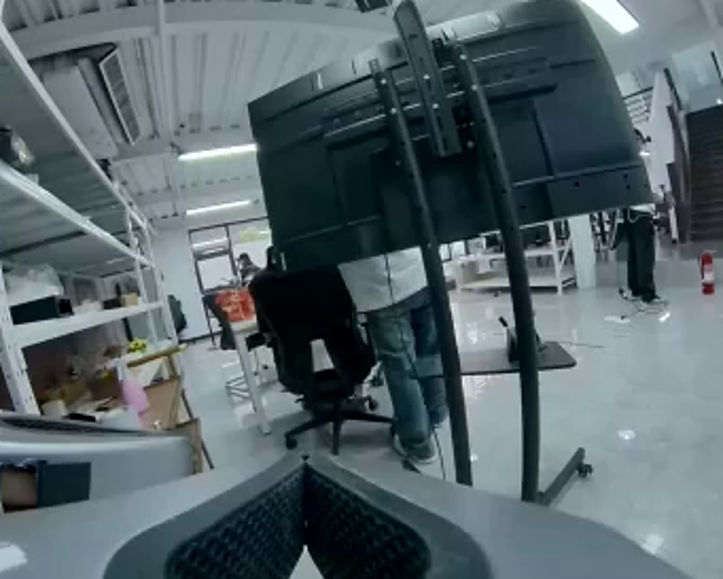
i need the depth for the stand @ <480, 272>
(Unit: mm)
About 5415 mm.

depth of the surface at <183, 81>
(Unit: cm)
223.0 cm from the camera.

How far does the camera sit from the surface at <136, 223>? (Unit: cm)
The camera is 255.3 cm from the surface at <136, 223>.

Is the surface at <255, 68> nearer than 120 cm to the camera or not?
No

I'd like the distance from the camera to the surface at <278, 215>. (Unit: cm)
107.4 cm, roughly.

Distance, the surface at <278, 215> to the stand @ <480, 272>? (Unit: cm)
About 491.6 cm.

